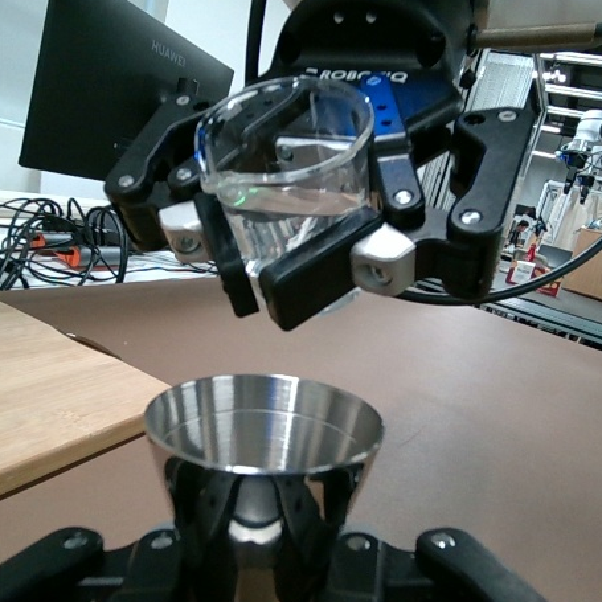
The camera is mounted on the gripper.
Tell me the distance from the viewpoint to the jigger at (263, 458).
11.6 centimeters.

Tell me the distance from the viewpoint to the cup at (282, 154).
17.7 centimeters.

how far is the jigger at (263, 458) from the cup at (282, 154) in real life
10.7 centimeters.

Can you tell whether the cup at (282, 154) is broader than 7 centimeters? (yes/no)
No.

